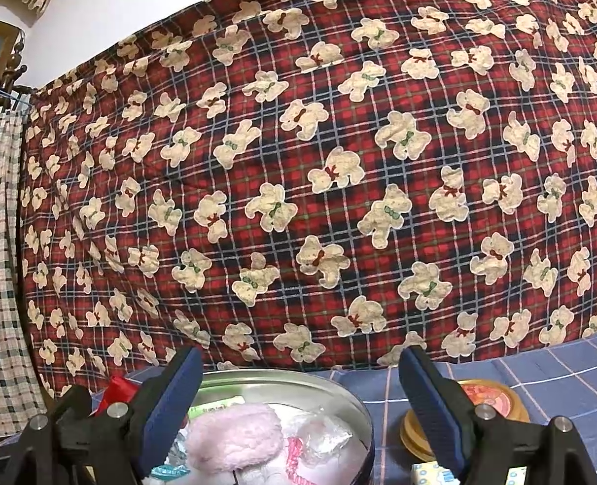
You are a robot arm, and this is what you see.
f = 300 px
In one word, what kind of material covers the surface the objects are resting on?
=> Fabric
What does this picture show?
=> Two dark gripper fingers reach over a table with a round metal container of assorted items, in front of a plaid cloth patterned with teddy bears.
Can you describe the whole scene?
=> A red and dark plaid cloth covered in cream teddy bears hangs behind a surface covered with blue checked fabric. On the surface are a round metal container holding a fluffy pink item and some clear crumpled plastic, and a round gold-coloured object to its right. Two dark gripper fingers come in from the bottom of the picture.
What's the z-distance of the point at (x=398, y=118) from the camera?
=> 378 mm.
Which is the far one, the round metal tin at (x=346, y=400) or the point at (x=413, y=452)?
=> The round metal tin at (x=346, y=400).
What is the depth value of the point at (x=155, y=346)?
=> 535 mm.
